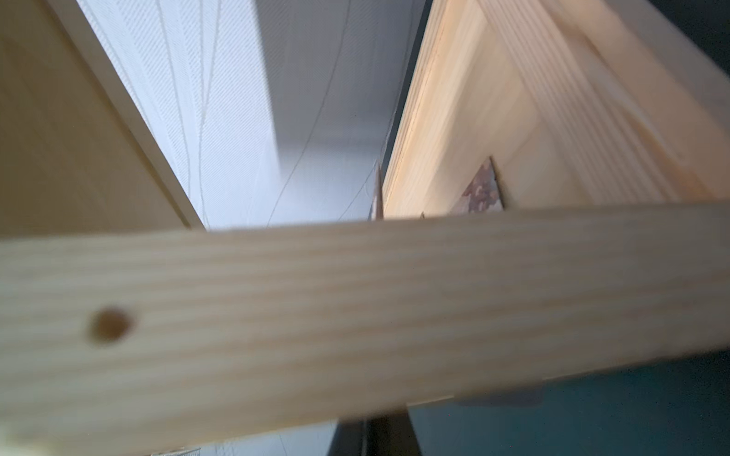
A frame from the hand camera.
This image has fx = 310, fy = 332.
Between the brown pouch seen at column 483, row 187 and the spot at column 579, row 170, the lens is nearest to the spot at column 579, row 170.
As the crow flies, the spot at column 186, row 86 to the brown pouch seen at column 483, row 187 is 31.6cm.
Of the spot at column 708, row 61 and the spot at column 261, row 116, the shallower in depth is the spot at column 708, row 61.
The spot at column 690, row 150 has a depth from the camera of 6.3cm.
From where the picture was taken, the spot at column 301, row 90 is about 33.8cm away.
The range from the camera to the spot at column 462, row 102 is 15.9cm.
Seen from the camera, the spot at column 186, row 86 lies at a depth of 31.3cm.
